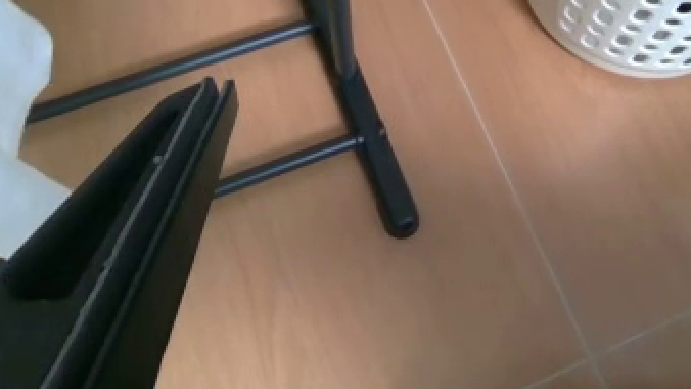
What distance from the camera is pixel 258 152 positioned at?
82.4 cm

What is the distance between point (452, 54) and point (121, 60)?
1.361ft

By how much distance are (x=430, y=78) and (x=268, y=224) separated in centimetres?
26.6

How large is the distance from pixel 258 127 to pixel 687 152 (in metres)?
0.532

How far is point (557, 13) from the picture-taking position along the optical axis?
752mm

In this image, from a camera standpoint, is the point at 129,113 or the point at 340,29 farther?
the point at 129,113

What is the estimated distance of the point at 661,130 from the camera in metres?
0.803

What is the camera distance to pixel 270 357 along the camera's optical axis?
2.516 feet

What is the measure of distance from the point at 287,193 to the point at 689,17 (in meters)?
0.483

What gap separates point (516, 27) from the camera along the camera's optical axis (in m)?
0.849

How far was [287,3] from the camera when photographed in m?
0.873

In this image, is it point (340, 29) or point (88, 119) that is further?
point (88, 119)

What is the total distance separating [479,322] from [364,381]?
0.462ft

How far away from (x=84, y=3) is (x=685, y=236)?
0.804 metres

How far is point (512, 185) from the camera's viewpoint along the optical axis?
2.614ft

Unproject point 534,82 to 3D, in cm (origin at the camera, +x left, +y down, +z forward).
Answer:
(-24.0, -14.2, 82.8)

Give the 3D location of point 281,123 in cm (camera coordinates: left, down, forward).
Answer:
(7.7, -8.8, 83.1)

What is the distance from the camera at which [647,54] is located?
0.721 metres

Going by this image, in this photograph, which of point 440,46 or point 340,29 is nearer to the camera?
point 340,29

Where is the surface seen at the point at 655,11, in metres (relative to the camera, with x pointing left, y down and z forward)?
(-0.308, -0.182, 0.626)

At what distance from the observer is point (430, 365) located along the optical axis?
2.472 ft
